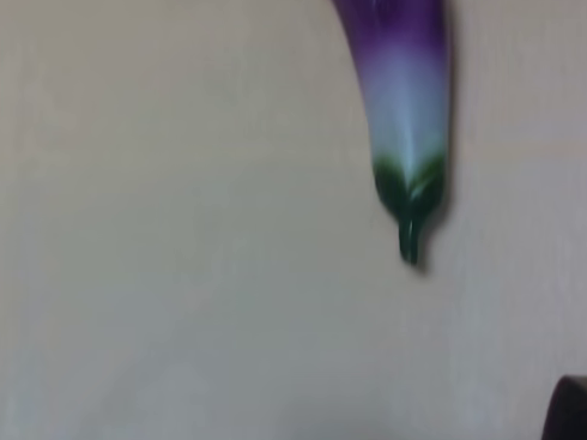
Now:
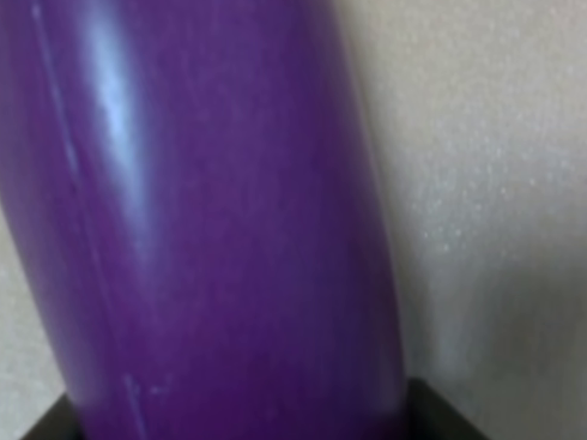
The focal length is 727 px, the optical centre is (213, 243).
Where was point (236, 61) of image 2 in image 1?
out of view
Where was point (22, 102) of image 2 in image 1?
out of view
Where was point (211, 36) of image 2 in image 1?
out of view
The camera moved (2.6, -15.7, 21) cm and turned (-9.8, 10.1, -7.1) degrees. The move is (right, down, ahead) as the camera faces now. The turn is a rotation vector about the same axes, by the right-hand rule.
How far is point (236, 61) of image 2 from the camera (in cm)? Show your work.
In image 1: out of view, so can't triangulate
Depth by eye: about 7.7 cm
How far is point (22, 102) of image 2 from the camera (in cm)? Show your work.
In image 1: out of view, so can't triangulate
Depth by eye: about 8.0 cm
